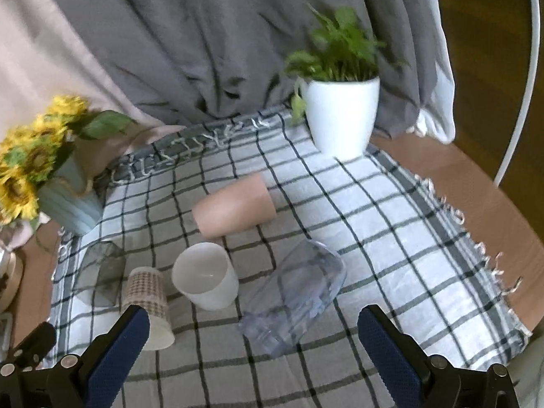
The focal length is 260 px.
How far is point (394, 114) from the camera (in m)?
0.434
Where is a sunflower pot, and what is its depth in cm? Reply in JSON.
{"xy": [67, 198], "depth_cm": 39.5}
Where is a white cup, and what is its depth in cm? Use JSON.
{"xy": [203, 271], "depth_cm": 28.2}
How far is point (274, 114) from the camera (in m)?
0.537
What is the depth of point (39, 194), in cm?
33.4
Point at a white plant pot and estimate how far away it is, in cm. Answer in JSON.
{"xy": [341, 111], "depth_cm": 36.2}
